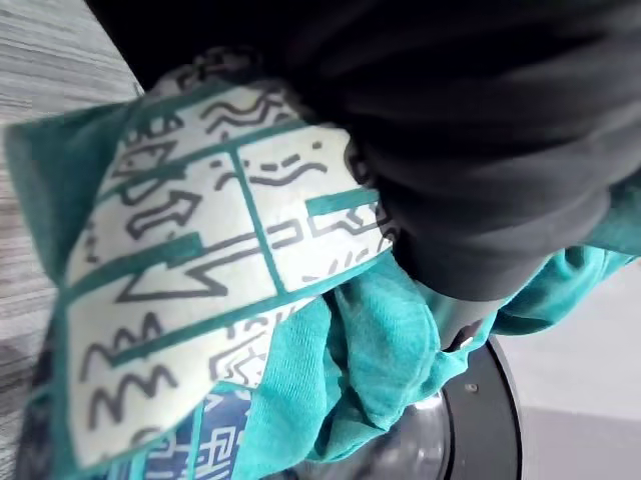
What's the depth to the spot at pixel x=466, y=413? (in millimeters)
281 mm.

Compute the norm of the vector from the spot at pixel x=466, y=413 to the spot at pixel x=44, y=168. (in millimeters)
334 mm.

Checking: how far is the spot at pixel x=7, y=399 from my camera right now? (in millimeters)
432 mm.

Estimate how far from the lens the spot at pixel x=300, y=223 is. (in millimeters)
60 mm.

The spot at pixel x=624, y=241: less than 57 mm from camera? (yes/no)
No.

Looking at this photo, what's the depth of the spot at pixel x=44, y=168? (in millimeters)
59 mm.

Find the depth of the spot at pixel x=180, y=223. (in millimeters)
55 mm.

